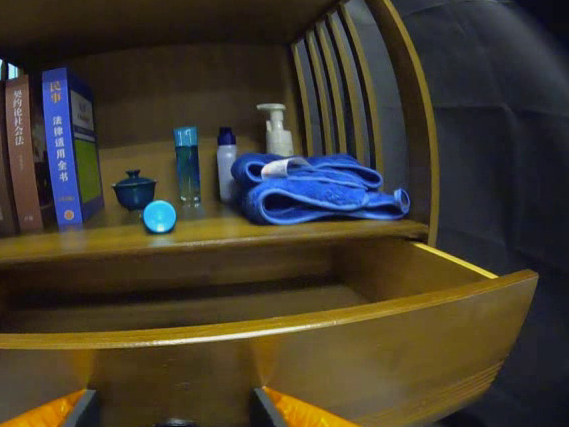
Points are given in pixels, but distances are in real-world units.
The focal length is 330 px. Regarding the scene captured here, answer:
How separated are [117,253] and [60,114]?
0.28 meters

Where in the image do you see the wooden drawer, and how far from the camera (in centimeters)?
(348, 355), 14.2 centimeters

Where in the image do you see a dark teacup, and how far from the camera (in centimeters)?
[134,190], 44.4 centimeters

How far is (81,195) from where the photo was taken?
1.308ft

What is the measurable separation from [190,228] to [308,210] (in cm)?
12.2

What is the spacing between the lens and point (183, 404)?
11.6 centimetres

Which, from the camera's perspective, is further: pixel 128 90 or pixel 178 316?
pixel 128 90

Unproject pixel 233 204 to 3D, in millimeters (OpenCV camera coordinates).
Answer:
(-76, -16, 495)

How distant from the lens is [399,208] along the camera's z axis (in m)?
0.35

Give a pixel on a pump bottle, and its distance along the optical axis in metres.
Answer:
(275,130), 0.536 metres

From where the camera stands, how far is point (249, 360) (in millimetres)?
125

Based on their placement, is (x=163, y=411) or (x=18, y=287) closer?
(x=163, y=411)

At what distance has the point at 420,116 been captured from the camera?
12.35 inches

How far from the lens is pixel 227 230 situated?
0.30 meters

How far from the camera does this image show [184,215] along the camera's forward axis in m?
0.40

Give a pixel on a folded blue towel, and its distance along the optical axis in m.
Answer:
(313, 188), 0.337 m

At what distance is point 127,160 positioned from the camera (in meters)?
0.54

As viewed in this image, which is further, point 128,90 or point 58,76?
point 128,90

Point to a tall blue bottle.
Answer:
(186, 163)

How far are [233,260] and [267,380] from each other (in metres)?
0.31

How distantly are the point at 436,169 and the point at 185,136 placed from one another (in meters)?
0.36

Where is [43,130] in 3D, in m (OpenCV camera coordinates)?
(-0.334, -0.161, 0.376)

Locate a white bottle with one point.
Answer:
(228, 163)
